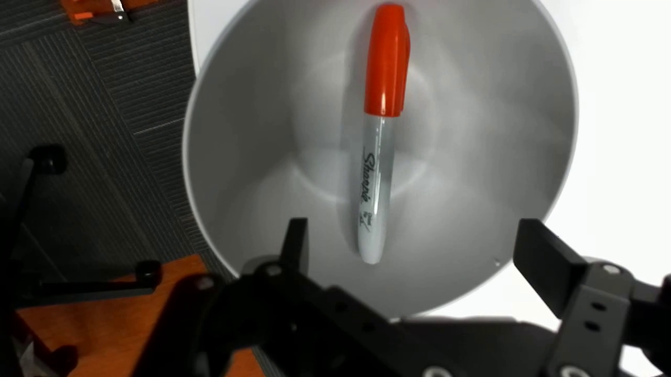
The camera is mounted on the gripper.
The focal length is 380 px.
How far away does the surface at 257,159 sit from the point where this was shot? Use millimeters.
Maybe 204 millimeters.
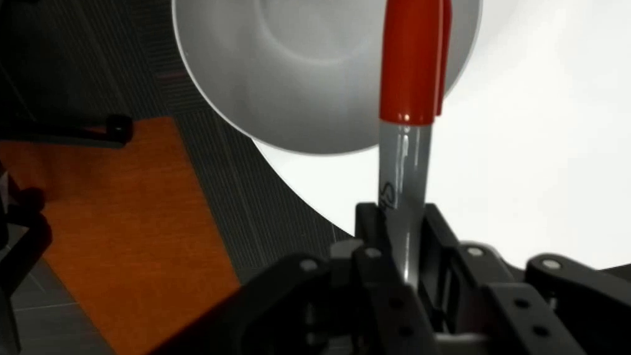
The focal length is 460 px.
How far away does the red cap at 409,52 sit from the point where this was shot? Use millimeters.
Maybe 141 millimeters.
